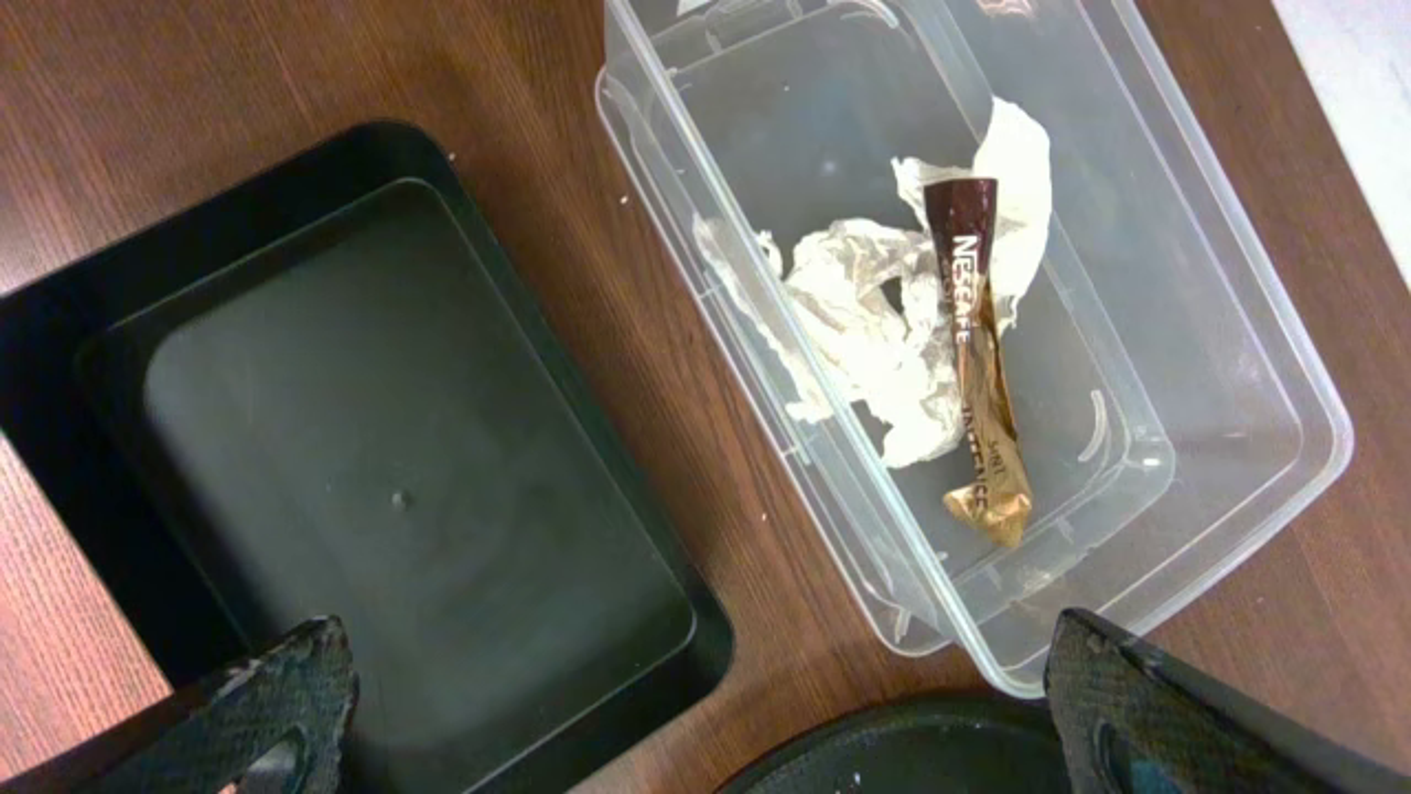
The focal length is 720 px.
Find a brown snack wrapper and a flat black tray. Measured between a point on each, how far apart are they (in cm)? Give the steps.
Brown snack wrapper: at (977, 351), depth: about 33.1 cm
Flat black tray: at (397, 486), depth: about 31.4 cm
Gap in the image plane: about 26.8 cm
Depth gap = 33.1 - 31.4 = 1.7 cm
Straight-line distance = sqrt(gap in the image plane^2 + depth gap^2) = sqrt(26.8^2 + 1.7^2) = 26.9 cm
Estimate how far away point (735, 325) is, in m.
0.338
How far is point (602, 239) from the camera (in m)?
0.339
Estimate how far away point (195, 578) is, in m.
0.297
